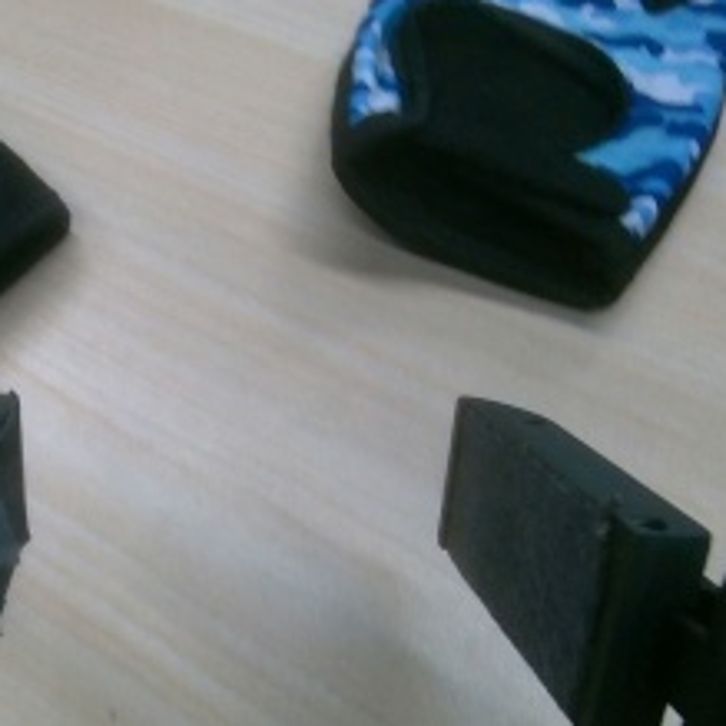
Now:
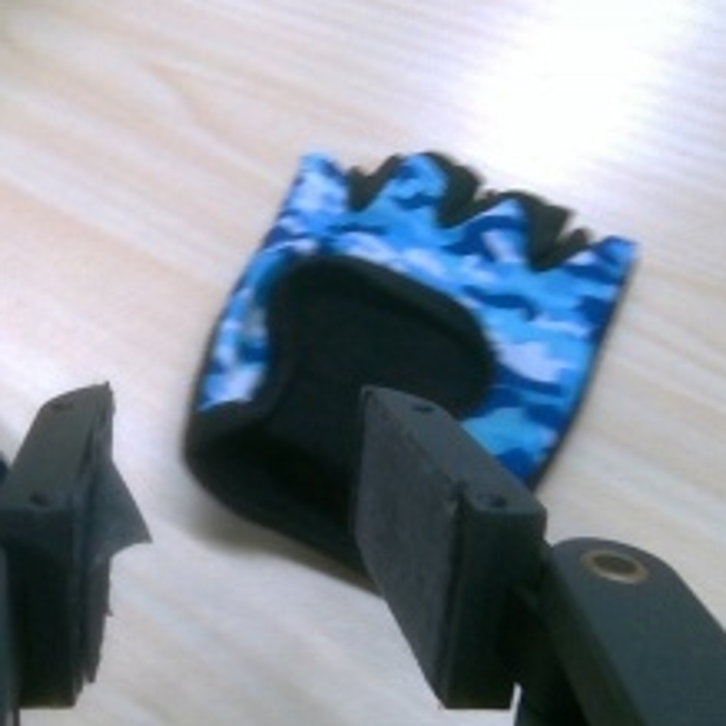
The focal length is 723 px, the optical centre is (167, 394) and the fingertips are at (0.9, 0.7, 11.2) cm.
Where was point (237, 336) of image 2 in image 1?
[372, 65]
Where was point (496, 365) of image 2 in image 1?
[628, 94]
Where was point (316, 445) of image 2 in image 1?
[473, 152]
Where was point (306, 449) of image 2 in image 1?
[463, 155]
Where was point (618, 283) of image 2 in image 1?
out of view
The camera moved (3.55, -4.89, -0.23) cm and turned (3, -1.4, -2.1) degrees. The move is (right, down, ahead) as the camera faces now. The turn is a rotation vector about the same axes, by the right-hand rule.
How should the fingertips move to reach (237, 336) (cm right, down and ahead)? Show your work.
Match in image 1: (372, 65)
Lens distortion: small
Corrected for the turn = (372, 65) rotated by (-3, 1.4, 2.1) degrees = (398, 115)
Parallax in y = 115 − 336 = -221 px
Pixels from centre = 115 − 394 = -279 px
Depth = (focal length × move down − pixels from centre × move ahead) / parallax = (723 × (-4.89) − (-279) × (-0.23)) / (-221) = (-3535.47 − 64.17) / (-221) = -3599.64 / (-221) = 16.3 cm
Right of the camera = (x − centre x) × depth / focal length = (237 − 167) × 16.3 / 723 = 1.6 cm
Down from the camera = (y − centre y) × depth / focal length = (336 − 394) × 16.3 / 723 = -1.3 cm
Offset = (right, down, depth) − fingertips = (1.6, -1.3, 16.3) − (0.9, 0.7, 11.2) = (0.7, -2.0, 5.1) cm
Between the fingers? no
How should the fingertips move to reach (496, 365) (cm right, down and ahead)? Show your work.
Match in image 1: (628, 94)
Lens distortion: small
Corrected for the turn = (628, 94) rotated by (-3, 1.4, 2.1) degrees = (654, 150)
Parallax in y = 150 − 365 = -215 px
Pixels from centre = 150 − 394 = -244 px
Depth = (focal length × move down − pixels from centre × move ahead) / parallax = (723 × (-4.89) − (-244) × (-0.23)) / (-215) = (-3535.47 − 56.12) / (-215) = -3591.59 / (-215) = 16.7 cm
Right of the camera = (x − centre x) × depth / focal length = (496 − 167) × 16.7 / 723 = 7.6 cm
Down from the camera = (y − centre y) × depth / focal length = (365 − 394) × 16.7 / 723 = -0.7 cm
Offset = (right, down, depth) − fingertips = (7.6, -0.7, 16.7) − (0.9, 0.7, 11.2) = (6.7, -1.4, 5.5) cm
Between the fingers? no
